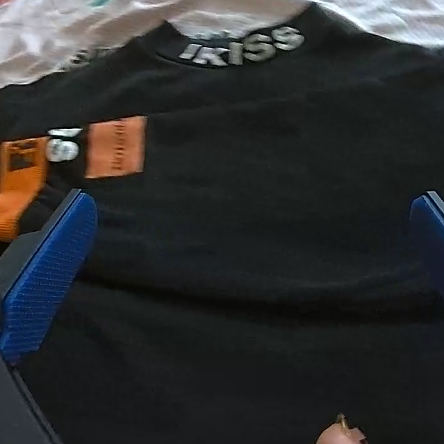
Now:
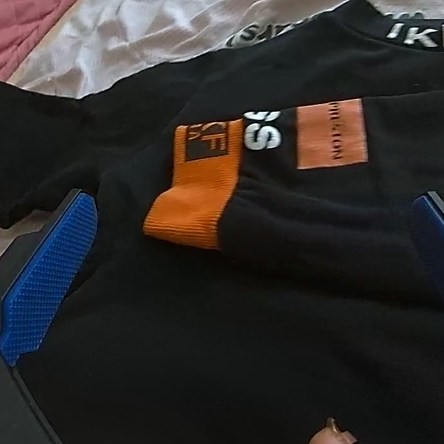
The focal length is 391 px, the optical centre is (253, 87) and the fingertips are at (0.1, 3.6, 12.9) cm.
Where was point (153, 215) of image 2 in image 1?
out of view
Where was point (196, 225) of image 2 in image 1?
[3, 223]
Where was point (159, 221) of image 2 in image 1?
out of view
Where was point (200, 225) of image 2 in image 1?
[5, 223]
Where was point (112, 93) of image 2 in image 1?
out of view
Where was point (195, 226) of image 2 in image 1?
[2, 225]
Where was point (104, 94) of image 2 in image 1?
out of view
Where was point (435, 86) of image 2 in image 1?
[213, 102]
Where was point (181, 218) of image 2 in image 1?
out of view
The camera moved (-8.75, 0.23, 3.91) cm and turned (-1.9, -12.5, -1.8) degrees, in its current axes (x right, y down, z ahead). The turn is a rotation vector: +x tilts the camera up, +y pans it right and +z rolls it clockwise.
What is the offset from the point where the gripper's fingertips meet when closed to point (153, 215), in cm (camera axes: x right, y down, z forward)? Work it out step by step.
Same point in image 1: out of view, so can't triangulate
Depth ≈ 21.5 cm
Right of the camera ≈ -5.9 cm
Down from the camera ≈ 7.5 cm
From the fingertips = (right, down, depth) − fingertips = (-5.9, 7.5, 21.5) − (0.1, 3.6, 12.9) = (-6.0, 3.9, 8.6) cm
Between the fingers? no
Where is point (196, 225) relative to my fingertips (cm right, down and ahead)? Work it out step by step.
Same point in image 1: (3, 223)
Lens distortion: too large to triangulate
Depth ≈ 20.3 cm
Right of the camera ≈ -3.1 cm
Down from the camera ≈ 7.5 cm
From the fingertips = (right, down, depth) − fingertips = (-3.1, 7.5, 20.3) − (0.1, 3.6, 12.9) = (-3.2, 3.9, 7.4) cm
Between the fingers? no
